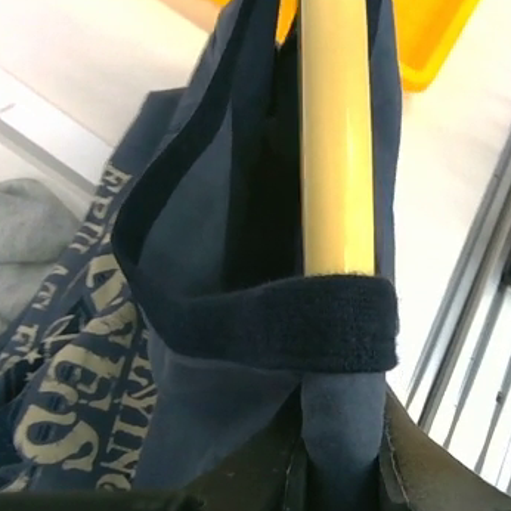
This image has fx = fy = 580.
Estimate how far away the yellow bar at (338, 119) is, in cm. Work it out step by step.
True size ≈ 1.2 cm
Opposite edges: (302, 121), (369, 119)
Apparent size = √((369 - 302)² + (121 - 119)²) = 67 px
Depth = focal length × true size / apparent size = 580 × 1.2 / 67 = 10.4 cm
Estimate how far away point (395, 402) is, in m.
0.127
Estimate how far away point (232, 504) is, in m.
0.074
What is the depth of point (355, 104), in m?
0.102
